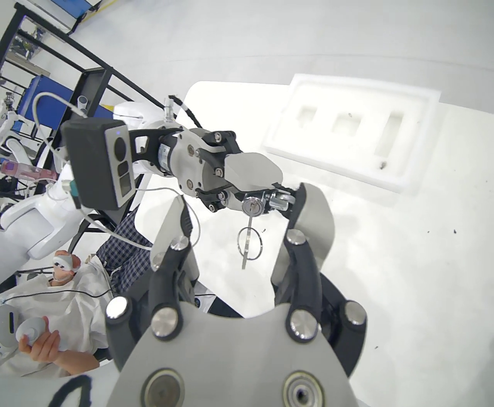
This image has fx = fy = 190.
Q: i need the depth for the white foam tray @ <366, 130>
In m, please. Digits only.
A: 0.37
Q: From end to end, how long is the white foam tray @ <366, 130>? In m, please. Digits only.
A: 0.30
